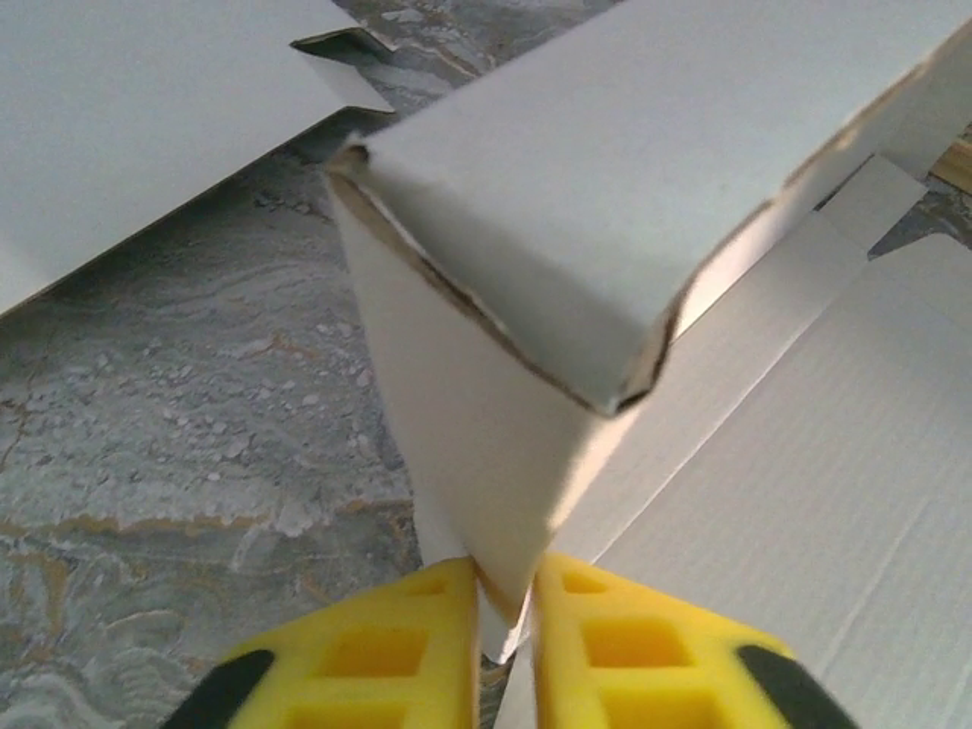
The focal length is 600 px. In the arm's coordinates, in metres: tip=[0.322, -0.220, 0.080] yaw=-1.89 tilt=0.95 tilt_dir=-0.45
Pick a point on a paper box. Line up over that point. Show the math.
Paper box: at (608, 183)
Spot straight below the gripper: (501, 589)
Offset right in the image ≈ -0.002 m
Offset up in the image ≈ 0.027 m
Image right, in the arm's axes = (cos(yaw), sin(yaw)) = (cos(-1.89), sin(-1.89)) = (-0.314, -0.949)
Image up, in the arm's axes = (-sin(yaw), cos(yaw)) = (0.949, -0.314)
Move = offset right × image right + offset up × image up = -0.002 × (-0.314, -0.949) + 0.027 × (0.949, -0.314) = (0.026, -0.007) m
New position = tip + move = (0.322, -0.220) + (0.026, -0.007) = (0.348, -0.227) m
Length of the move = √(0.026² + (-0.007)²) = 0.027 m
Lined up already (within 0.02 m)? 0.027 ≥ 0.02, so no
